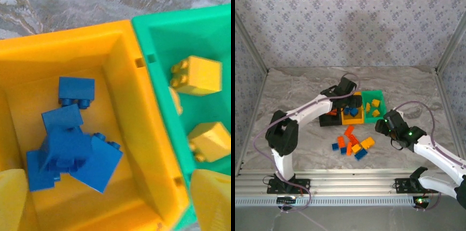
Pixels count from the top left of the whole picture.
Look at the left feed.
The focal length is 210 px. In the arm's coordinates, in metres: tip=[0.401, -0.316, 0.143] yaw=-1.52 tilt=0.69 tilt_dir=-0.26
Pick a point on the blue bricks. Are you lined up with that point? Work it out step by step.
Blue bricks: pixel (68, 145)
Going straight down, the gripper lands at: (85, 166)
Gap right in the picture ≈ -0.014 m
Gap up in the picture ≈ 0.016 m
Picture right, in the arm's axes = (cos(yaw), sin(yaw)) = (cos(-1.52), sin(-1.52)) = (0.051, -0.999)
Picture up, in the arm's axes = (-sin(yaw), cos(yaw)) = (0.999, 0.051)
Move = gap right * picture right + gap up * picture up = -0.014 * (0.051, -0.999) + 0.016 * (0.999, 0.051) = (0.015, 0.015) m
Goal = tip + move = (0.401, -0.316) + (0.015, 0.015) = (0.416, -0.301) m
Distance to move = sqrt(0.015^2 + 0.015^2) = 0.021 m
Lined up (within 0.02 m)? 0.021 >= 0.02, so no
